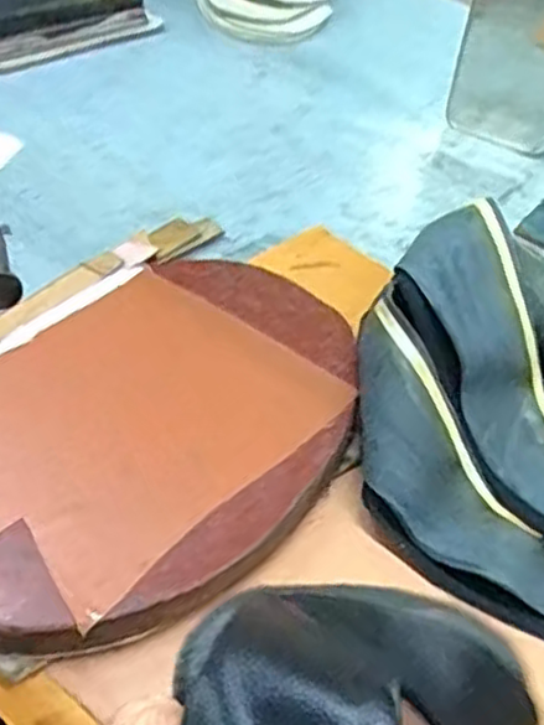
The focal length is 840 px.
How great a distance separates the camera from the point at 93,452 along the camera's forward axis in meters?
0.444

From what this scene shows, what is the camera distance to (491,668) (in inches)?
13.86

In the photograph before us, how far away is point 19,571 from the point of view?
38.3 centimetres

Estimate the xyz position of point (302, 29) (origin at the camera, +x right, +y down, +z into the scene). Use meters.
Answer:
(0.035, -0.376, 0.980)

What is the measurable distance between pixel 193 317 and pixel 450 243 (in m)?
0.166

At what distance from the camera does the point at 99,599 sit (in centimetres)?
37.5

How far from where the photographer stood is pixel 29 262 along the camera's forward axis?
61.3 cm

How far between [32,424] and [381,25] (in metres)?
0.730

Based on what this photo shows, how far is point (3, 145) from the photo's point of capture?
2.352ft

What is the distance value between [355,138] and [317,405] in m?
0.409

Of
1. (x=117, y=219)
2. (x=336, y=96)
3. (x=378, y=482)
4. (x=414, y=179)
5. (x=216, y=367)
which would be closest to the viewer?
(x=378, y=482)

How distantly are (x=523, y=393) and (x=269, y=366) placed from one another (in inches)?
6.07

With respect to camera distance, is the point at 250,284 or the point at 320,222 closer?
the point at 250,284

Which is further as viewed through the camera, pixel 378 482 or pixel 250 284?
pixel 250 284

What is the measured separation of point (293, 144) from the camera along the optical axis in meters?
0.789

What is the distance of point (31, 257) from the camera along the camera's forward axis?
2.026ft

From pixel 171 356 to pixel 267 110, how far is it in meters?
0.417

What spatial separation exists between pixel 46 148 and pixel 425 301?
1.265 feet

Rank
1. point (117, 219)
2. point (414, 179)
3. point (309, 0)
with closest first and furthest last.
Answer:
point (117, 219), point (414, 179), point (309, 0)

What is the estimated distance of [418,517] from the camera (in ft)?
1.459

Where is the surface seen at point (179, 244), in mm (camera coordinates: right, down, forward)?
(-69, -87, 634)

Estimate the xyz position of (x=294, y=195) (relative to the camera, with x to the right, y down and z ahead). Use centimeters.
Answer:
(1.9, -14.0, 72.0)
